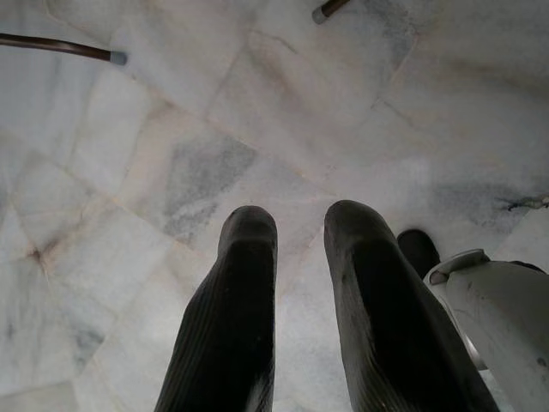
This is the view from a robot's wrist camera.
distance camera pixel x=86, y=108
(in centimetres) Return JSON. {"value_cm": 79.2}
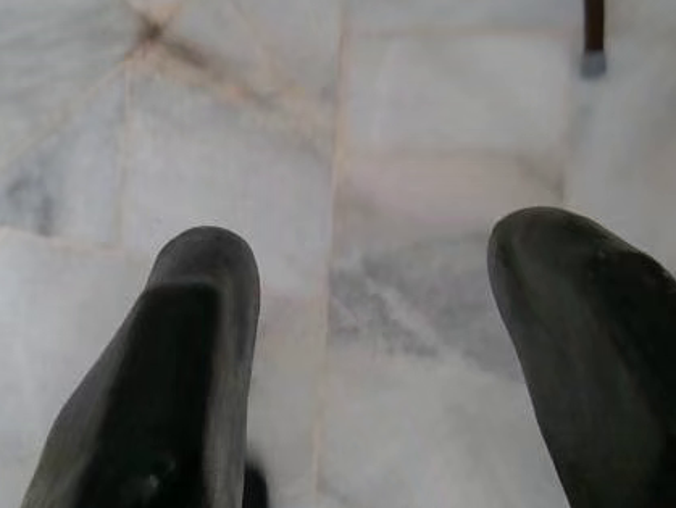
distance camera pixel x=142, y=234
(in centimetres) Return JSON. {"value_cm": 68.7}
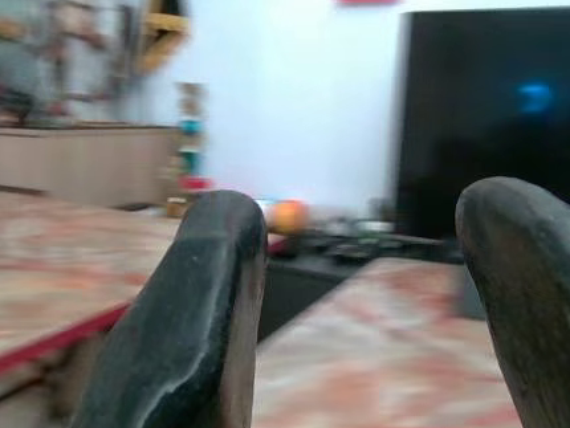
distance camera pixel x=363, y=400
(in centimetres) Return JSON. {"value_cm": 48.3}
